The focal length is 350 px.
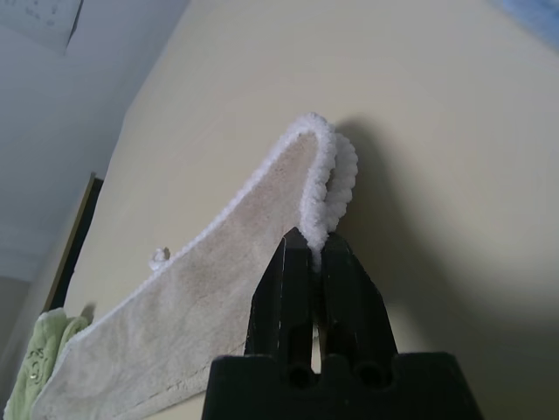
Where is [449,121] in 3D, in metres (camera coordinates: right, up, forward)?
(0.076, 0.039, 0.149)

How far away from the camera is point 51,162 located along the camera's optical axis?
4.574 feet

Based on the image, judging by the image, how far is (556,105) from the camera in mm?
116

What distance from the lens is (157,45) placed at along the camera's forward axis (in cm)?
105.0

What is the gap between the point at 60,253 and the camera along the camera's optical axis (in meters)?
1.311

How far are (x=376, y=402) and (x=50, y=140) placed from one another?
5.119 feet

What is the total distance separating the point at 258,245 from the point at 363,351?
0.388 feet

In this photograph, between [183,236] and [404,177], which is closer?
[404,177]

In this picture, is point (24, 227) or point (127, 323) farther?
point (24, 227)

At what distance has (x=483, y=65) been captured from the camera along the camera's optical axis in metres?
0.145

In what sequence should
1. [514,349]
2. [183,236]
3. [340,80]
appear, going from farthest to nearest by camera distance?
[183,236]
[340,80]
[514,349]

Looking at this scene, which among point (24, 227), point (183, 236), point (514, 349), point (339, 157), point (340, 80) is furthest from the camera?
point (24, 227)

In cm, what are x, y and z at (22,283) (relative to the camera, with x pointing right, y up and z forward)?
(-145.5, -41.6, 194.4)

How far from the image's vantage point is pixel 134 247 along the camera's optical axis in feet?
1.619

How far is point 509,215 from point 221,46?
526 mm

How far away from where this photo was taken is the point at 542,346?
0.095 m

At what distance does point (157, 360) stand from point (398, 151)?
0.201 metres

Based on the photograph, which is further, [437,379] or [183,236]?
[183,236]

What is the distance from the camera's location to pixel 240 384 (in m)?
0.061

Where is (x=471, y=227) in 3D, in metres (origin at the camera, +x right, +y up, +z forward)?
(0.071, -0.006, 0.124)

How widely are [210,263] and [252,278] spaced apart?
44 millimetres

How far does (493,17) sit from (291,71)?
17.2cm

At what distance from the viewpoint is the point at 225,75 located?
0.455m
